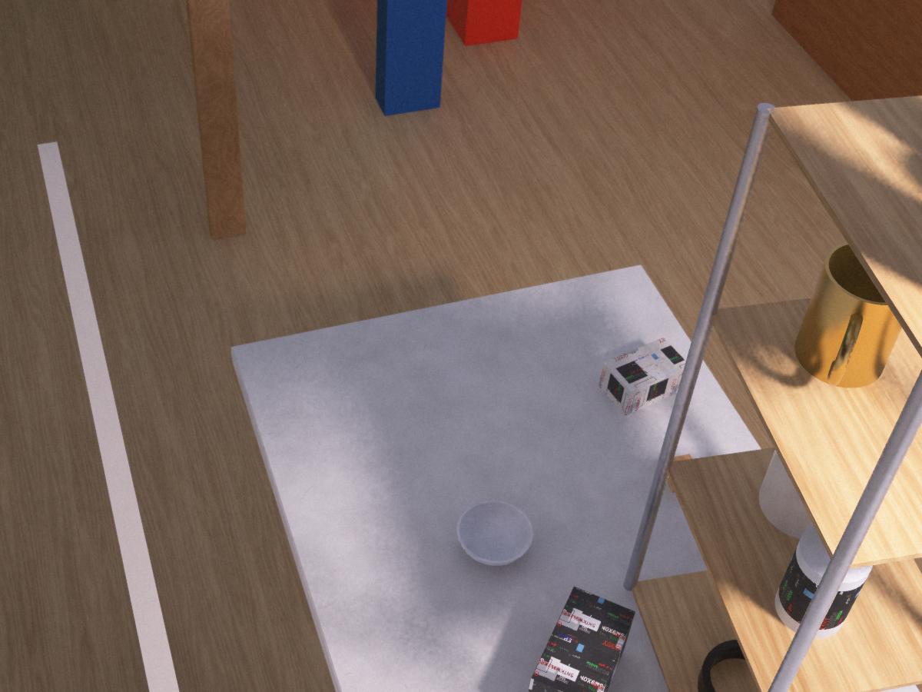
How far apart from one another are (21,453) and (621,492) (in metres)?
1.226

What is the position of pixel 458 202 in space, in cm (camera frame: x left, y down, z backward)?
(0.6, -31.7, -280.6)

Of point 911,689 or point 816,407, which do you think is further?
point 911,689

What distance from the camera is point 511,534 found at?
1.434 meters

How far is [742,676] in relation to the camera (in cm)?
132.8

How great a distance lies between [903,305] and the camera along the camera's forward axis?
0.805m

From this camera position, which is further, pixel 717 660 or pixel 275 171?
pixel 275 171

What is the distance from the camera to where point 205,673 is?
197.1 centimetres

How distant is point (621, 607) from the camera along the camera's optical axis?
129.2 centimetres

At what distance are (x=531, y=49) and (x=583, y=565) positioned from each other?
6.864 ft

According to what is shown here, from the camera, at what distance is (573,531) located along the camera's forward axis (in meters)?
1.450

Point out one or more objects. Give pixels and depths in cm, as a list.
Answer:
- mug [846,324]: 99.9 cm
- bowl [494,532]: 143.7 cm

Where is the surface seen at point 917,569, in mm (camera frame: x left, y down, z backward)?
(-424, 208, -1179)

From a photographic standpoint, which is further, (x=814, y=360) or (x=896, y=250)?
(x=814, y=360)

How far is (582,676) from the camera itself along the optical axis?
123.5 cm

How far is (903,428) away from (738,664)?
0.608 meters

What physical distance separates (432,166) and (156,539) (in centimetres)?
114.5

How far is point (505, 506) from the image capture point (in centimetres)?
143.6
